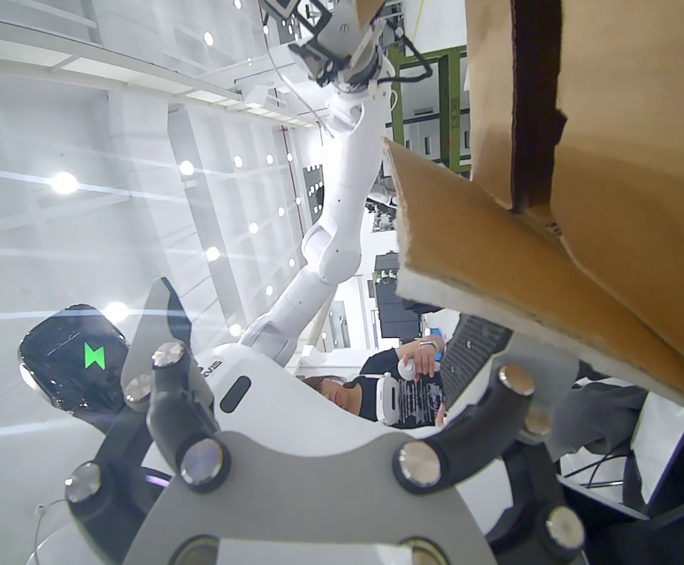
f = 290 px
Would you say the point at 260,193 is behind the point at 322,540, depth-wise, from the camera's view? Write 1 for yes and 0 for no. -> 1
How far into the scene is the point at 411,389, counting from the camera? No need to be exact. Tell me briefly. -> Around 1.1 meters.
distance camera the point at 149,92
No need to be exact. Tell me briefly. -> Estimated at 4.3 meters.
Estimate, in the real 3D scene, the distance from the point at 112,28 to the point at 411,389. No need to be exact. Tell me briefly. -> It's about 5.7 meters.
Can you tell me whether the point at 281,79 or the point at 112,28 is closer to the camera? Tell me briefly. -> It's the point at 112,28.
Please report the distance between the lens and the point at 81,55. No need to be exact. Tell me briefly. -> Its depth is about 3.0 meters.
